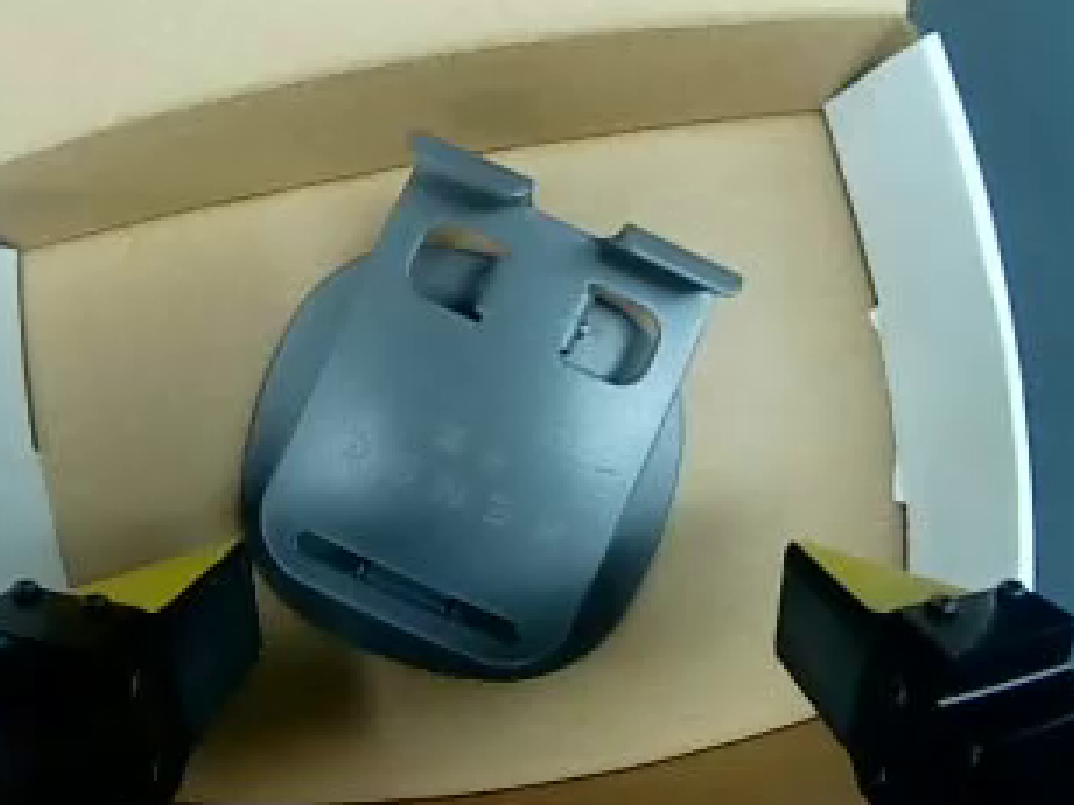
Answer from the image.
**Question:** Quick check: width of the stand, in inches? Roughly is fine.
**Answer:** Close to 3 inches.

